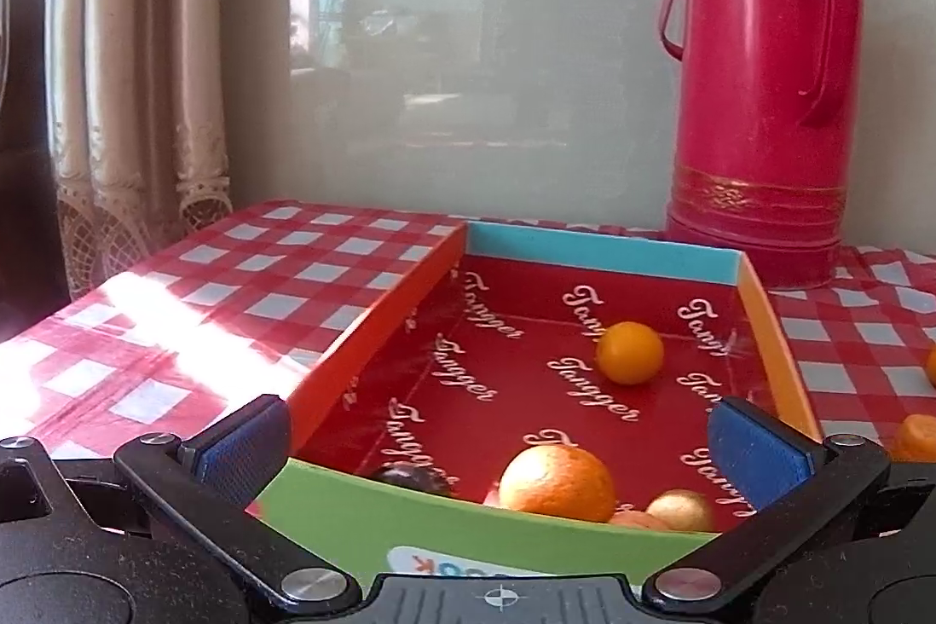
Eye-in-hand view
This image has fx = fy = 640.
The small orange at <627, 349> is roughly 3.4 cm across.
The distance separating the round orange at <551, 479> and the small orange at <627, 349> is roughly 11.9 cm.
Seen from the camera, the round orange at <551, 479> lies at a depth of 19.7 cm.
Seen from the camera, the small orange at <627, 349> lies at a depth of 30.4 cm.
